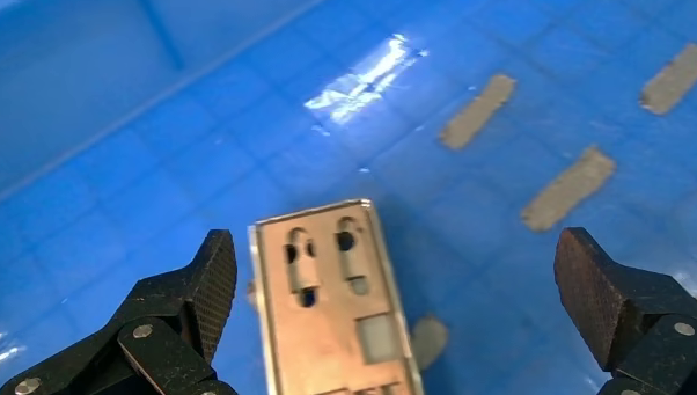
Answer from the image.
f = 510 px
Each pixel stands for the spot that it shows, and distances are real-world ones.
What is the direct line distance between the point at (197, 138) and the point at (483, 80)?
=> It's about 13.9 cm.
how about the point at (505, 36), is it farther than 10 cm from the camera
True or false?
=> True
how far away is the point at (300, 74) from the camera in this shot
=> The camera is 25.2 cm from the point at (300, 74).
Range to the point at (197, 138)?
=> Maybe 23.7 cm.
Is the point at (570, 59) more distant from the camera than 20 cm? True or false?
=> True
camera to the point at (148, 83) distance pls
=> Roughly 24.0 cm from the viewpoint.
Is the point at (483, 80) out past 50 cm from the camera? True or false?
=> False
